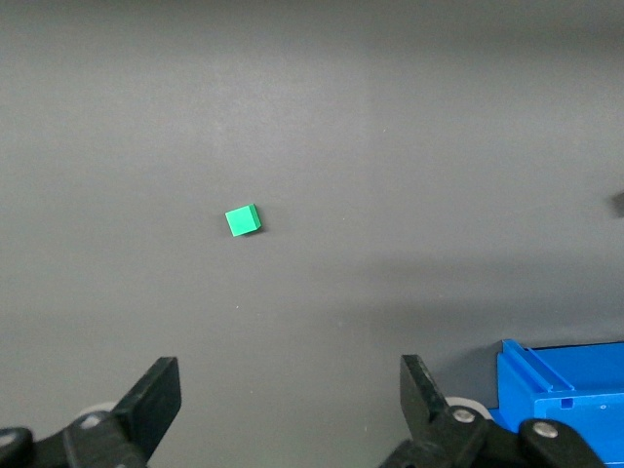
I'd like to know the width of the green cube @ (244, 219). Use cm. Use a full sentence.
The span of the green cube @ (244, 219) from edge to edge is 4.1 cm.
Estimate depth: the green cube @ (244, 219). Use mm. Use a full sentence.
In camera coordinates, the green cube @ (244, 219) has a depth of 525 mm.
